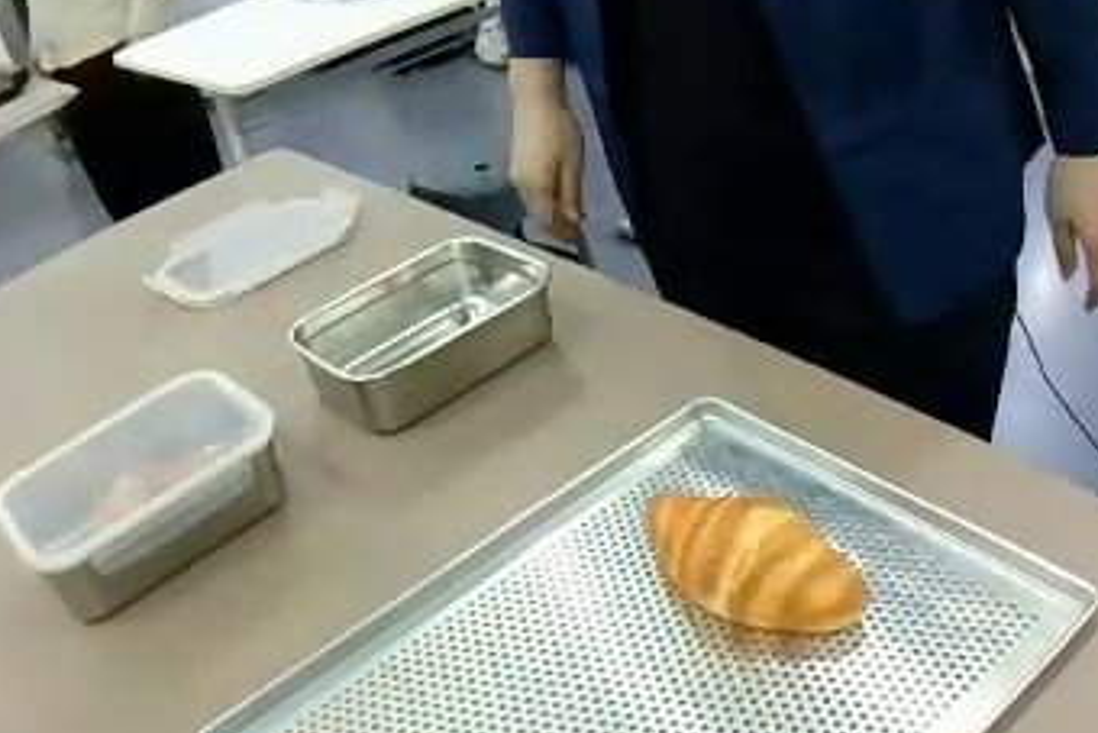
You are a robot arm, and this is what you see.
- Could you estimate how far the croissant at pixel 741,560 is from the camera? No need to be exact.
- From where the picture was taken, the croissant at pixel 741,560 is about 0.61 m away.
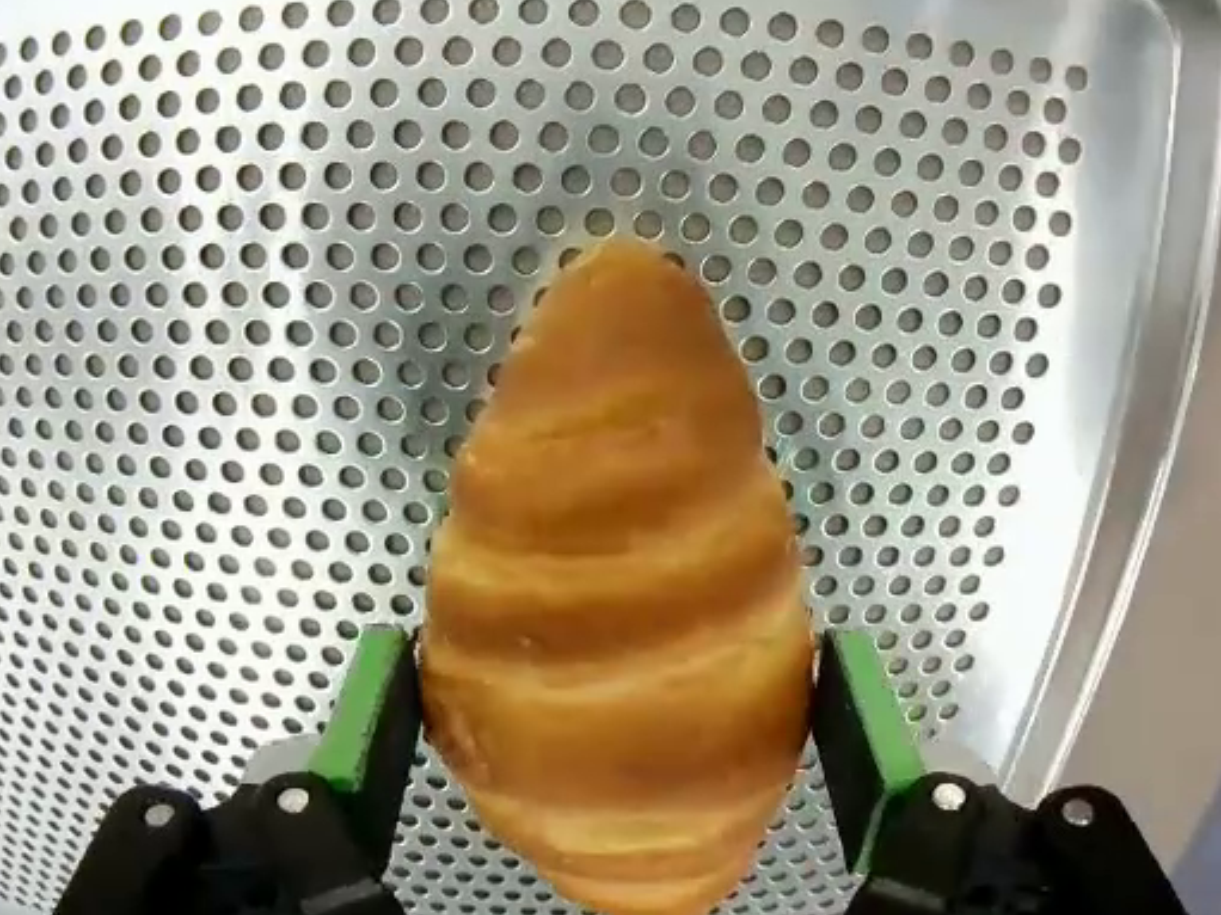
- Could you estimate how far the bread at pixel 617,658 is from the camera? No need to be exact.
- From where the picture was taken, the bread at pixel 617,658 is about 0.12 m away.
